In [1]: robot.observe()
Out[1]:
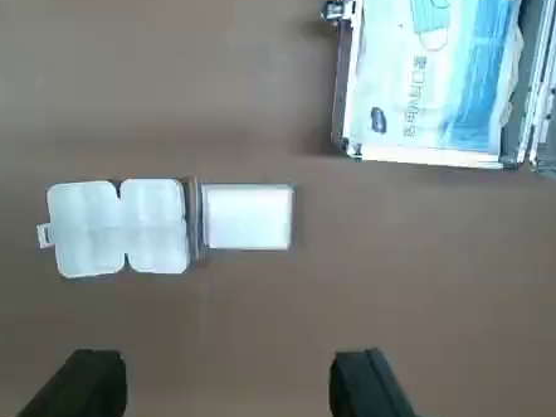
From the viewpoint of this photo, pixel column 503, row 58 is 0.431 m away.
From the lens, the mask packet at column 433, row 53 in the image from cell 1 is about 0.434 m away.
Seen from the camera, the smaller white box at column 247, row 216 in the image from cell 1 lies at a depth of 0.540 m.
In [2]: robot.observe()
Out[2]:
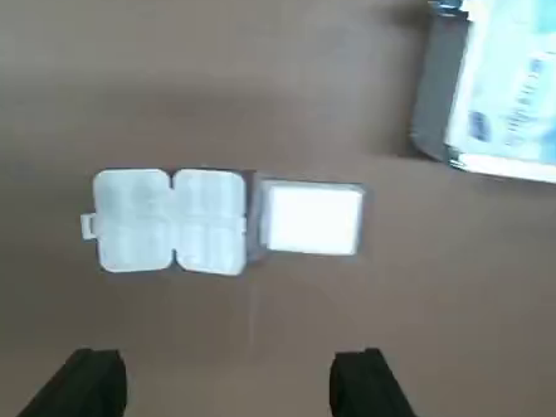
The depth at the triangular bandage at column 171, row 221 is 0.512 m.
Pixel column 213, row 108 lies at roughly 0.492 m from the camera.
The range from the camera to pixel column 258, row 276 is 0.541 m.
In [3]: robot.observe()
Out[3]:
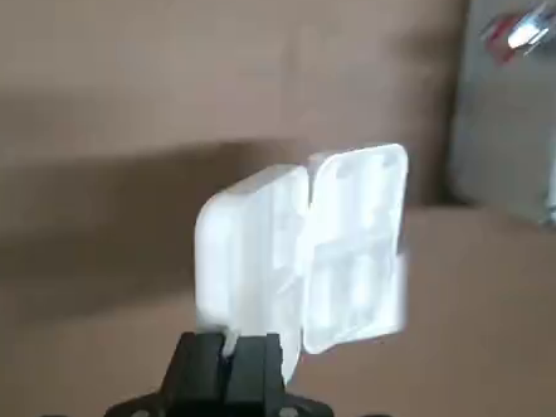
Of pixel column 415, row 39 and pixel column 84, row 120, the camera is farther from pixel column 415, row 39.
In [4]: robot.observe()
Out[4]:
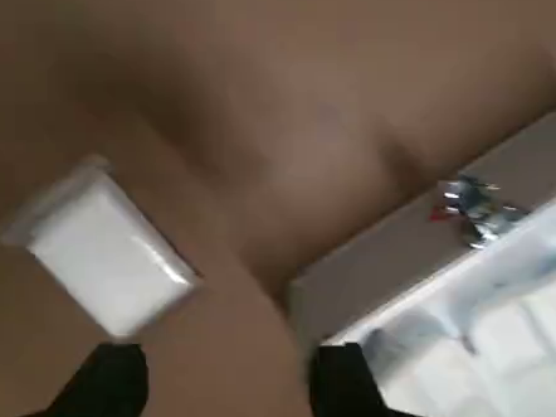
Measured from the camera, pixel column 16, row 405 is 0.372 m away.
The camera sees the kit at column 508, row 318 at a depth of 0.278 m.
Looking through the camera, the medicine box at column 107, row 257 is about 0.330 m away.
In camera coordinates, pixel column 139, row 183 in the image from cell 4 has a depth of 0.343 m.
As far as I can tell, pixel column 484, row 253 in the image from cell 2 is 0.534 m from the camera.
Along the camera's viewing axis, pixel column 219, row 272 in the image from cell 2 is 0.520 m out.
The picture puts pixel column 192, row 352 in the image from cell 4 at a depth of 0.374 m.
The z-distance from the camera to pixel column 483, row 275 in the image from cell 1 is 0.575 m.
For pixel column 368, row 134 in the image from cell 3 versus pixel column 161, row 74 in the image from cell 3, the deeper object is pixel column 368, row 134 in the image from cell 3.
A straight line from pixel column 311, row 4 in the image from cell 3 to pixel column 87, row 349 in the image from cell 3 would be 0.310 m long.
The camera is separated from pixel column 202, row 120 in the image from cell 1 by 0.538 m.
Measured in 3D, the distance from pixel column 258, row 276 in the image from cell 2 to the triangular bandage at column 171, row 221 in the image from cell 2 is 0.114 m.
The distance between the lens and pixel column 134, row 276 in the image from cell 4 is 0.335 m.
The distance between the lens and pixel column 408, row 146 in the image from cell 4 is 0.352 m.
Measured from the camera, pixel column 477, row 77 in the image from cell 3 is 0.382 m away.
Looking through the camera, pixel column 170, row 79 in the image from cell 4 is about 0.329 m away.
